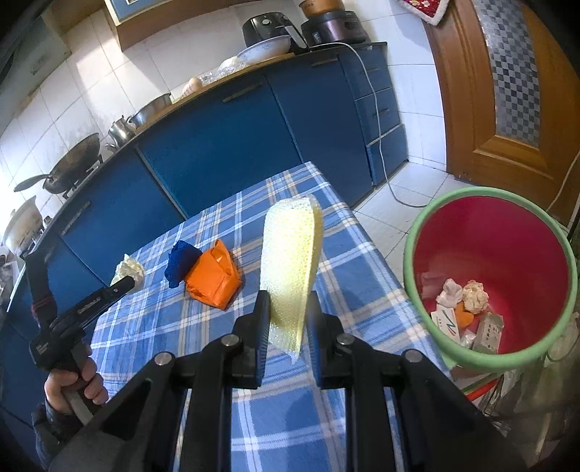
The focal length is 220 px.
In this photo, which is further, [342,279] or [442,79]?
[442,79]

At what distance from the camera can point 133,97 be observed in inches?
28.10

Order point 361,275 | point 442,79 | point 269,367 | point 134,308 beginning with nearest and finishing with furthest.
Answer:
point 269,367 < point 361,275 < point 134,308 < point 442,79

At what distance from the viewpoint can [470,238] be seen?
0.277m

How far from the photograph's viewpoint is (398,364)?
0.209ft

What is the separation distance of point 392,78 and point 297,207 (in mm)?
1319

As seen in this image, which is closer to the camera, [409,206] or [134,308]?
[134,308]

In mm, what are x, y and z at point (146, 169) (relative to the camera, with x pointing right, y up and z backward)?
(-408, 205, -528)

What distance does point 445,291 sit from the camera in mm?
350

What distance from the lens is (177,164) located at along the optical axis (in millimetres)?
576

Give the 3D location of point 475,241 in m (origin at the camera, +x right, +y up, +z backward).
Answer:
(0.317, -0.003, -0.277)

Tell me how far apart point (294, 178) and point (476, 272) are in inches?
16.17

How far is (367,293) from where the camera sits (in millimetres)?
188

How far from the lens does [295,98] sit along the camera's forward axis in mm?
689

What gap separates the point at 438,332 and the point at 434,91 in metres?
1.206

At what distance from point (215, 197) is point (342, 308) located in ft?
1.990

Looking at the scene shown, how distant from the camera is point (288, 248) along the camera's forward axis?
10.1 cm

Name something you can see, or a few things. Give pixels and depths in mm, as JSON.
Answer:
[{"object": "foam sheet", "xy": [292, 261], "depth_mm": 101}, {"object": "bin", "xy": [410, 254], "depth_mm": 231}]
